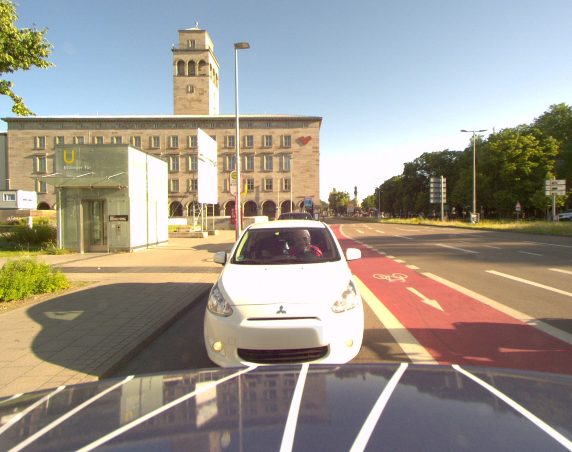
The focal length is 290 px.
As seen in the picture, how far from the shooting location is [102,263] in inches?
396

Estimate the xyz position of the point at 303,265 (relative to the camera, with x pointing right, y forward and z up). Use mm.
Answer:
(283, 4389, -591)

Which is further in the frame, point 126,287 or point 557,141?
point 557,141

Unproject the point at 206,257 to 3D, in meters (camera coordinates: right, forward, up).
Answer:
(-2.93, 11.22, -1.15)

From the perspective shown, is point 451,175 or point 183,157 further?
point 451,175

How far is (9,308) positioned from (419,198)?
76.7m

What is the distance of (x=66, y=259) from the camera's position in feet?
36.9

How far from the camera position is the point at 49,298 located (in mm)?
5967

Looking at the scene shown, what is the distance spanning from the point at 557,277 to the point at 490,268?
151cm

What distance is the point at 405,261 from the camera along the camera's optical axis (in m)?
9.45

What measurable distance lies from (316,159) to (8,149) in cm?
6202

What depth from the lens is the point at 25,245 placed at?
14.5 metres

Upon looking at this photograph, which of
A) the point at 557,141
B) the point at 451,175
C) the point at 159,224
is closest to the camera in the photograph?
the point at 159,224

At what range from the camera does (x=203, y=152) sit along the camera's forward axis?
19.3 metres

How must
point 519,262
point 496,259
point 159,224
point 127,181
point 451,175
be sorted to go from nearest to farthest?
point 519,262, point 496,259, point 127,181, point 159,224, point 451,175

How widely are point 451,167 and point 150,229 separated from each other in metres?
74.7

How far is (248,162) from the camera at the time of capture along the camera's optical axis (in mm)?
56311

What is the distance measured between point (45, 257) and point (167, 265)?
565 centimetres

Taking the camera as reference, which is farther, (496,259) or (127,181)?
(127,181)

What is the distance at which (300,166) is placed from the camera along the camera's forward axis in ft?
182

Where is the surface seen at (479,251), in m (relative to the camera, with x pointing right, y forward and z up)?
(7.58, 10.89, -1.00)

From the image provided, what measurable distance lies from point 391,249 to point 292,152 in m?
45.4

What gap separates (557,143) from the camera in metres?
46.3
